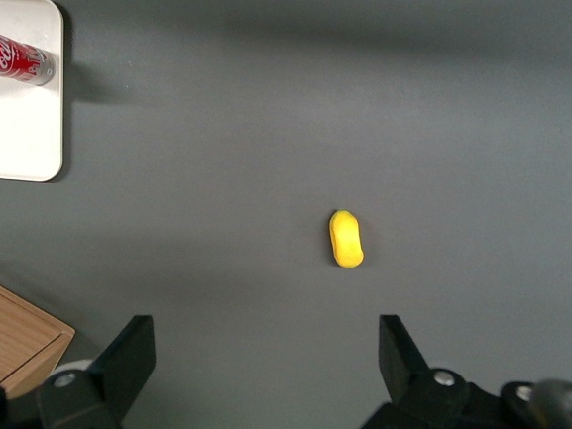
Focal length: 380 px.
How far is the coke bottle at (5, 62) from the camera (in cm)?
50.0
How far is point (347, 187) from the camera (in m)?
0.592
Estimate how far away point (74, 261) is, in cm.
60.0
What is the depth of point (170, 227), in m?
0.595
